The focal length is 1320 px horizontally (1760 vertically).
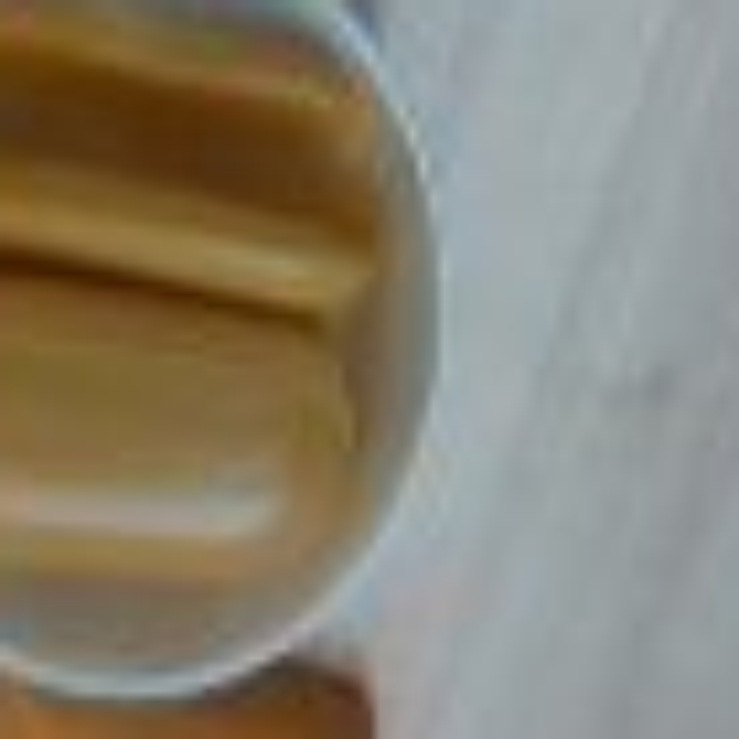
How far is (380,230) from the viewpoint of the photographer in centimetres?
25.6

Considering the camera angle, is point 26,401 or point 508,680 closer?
point 26,401

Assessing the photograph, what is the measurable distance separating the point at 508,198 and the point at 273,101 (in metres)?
0.059

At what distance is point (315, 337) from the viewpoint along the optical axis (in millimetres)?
254

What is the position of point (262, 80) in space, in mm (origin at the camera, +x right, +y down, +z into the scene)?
(-20, -40, 245)

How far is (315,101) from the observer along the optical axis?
248 millimetres

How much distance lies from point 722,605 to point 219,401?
154 mm

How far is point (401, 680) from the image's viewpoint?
33.2 centimetres

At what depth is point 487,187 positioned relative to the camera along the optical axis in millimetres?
279

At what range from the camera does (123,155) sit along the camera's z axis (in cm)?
24.5

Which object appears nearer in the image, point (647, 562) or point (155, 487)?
point (155, 487)

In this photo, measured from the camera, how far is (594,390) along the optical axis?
0.303m

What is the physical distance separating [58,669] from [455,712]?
121mm

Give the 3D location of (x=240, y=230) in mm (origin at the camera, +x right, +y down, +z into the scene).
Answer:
(-24, -19, 242)

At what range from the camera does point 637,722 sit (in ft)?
1.138

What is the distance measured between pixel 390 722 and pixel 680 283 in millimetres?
112

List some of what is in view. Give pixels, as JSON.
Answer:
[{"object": "bowl", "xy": [133, 251]}]
